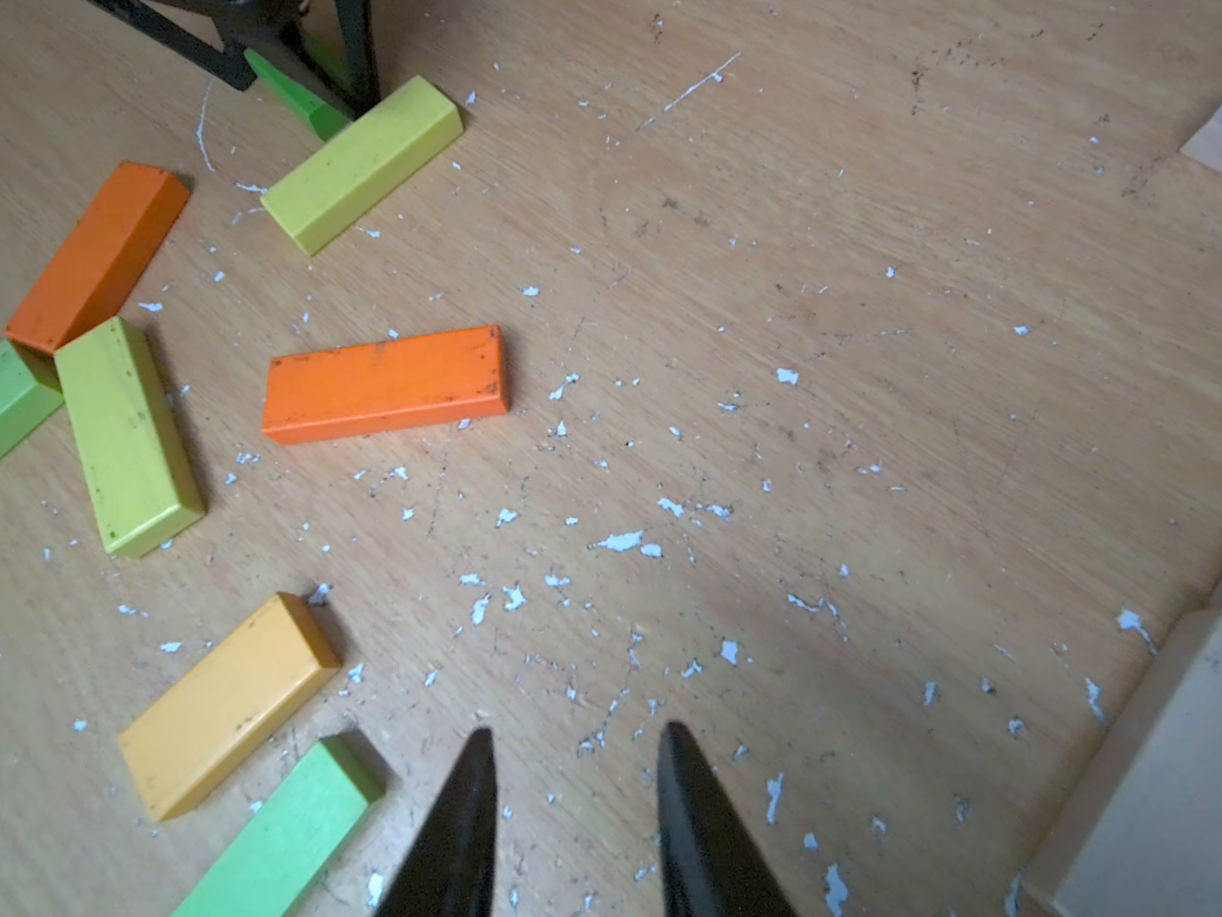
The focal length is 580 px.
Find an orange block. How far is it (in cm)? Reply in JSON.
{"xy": [80, 291], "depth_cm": 24.2}
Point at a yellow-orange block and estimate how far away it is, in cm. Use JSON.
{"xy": [266, 669], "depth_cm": 18.0}
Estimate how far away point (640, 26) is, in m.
0.279
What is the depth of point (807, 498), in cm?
19.5
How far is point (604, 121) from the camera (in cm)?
26.1
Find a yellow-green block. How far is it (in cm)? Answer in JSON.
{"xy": [143, 491], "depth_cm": 20.7}
